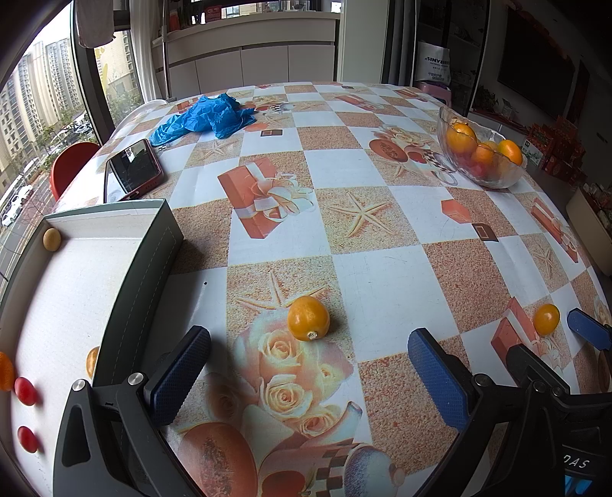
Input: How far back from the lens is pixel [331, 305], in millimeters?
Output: 124 millimeters
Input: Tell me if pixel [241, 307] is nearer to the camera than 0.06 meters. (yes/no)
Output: no
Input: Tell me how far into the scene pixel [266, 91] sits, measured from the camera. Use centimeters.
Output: 38.0 centimeters
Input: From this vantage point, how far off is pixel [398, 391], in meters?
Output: 0.096 meters
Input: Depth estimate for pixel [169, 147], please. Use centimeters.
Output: 24.5 centimeters
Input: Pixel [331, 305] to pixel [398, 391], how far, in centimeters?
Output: 5.8 centimeters
